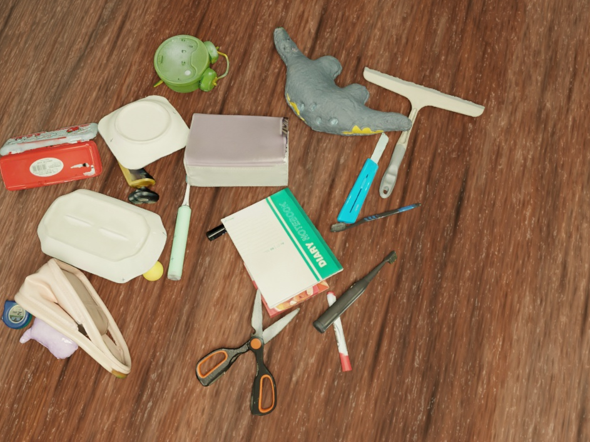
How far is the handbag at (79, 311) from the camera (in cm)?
101.3
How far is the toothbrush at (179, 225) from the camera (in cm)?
113.0
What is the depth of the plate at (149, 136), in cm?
116.8
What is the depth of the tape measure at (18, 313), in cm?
110.4
